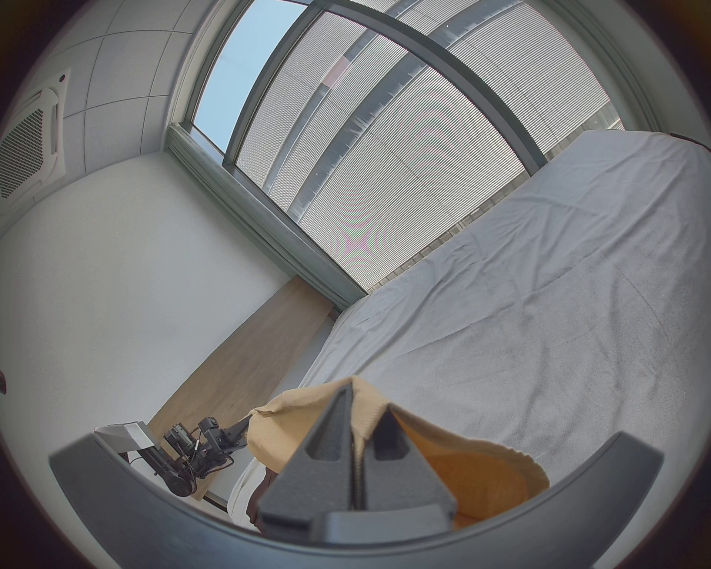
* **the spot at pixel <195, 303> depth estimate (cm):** 95
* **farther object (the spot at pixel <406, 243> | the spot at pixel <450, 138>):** spot at pixel <406, 243>
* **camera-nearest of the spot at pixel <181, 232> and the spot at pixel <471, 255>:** spot at pixel <471, 255>
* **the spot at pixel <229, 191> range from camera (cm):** 123
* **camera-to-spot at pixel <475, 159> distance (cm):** 81
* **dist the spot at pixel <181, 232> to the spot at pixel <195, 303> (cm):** 60
